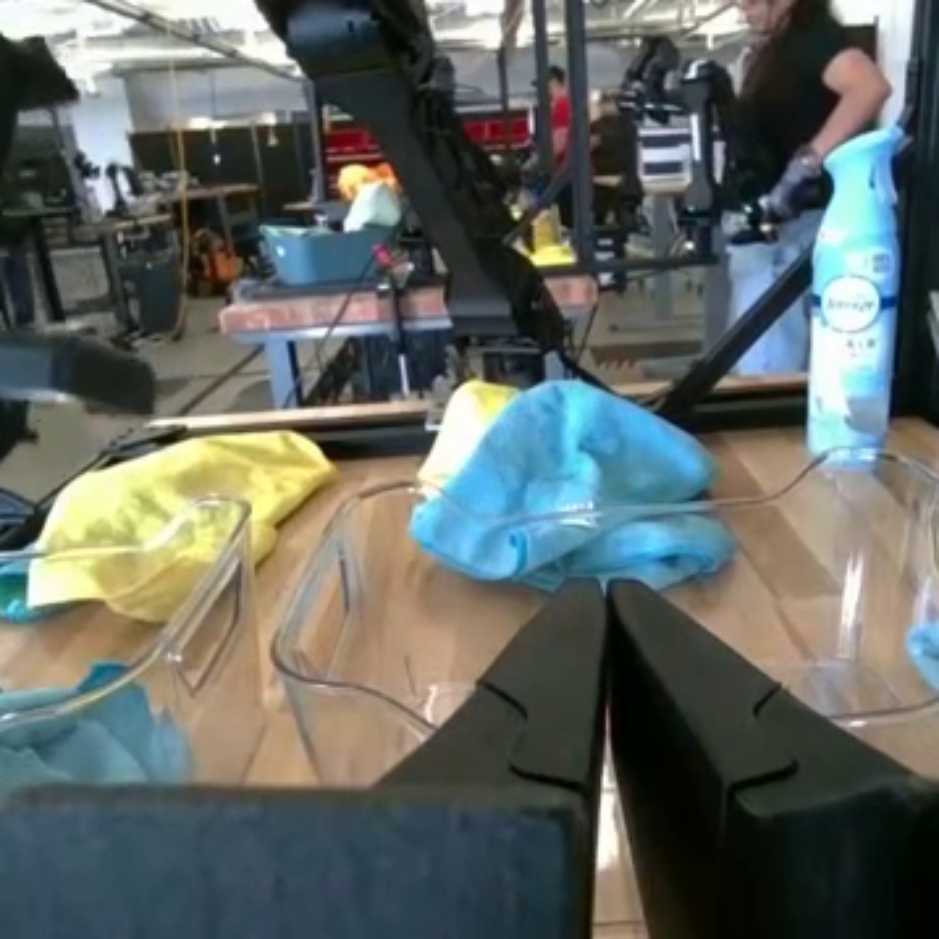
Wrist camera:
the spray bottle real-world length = 0.220 m
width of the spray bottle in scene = 0.056 m
